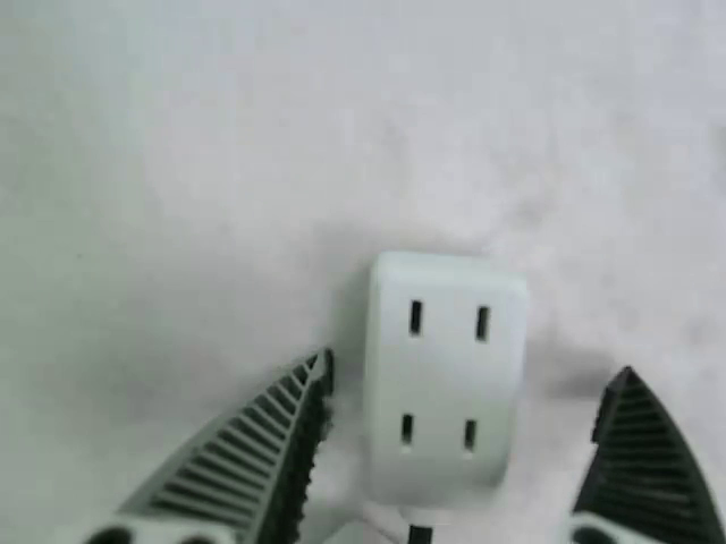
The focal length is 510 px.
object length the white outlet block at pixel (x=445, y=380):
6 cm.
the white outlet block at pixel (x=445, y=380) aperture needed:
3 cm.
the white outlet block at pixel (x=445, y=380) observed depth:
11 cm.
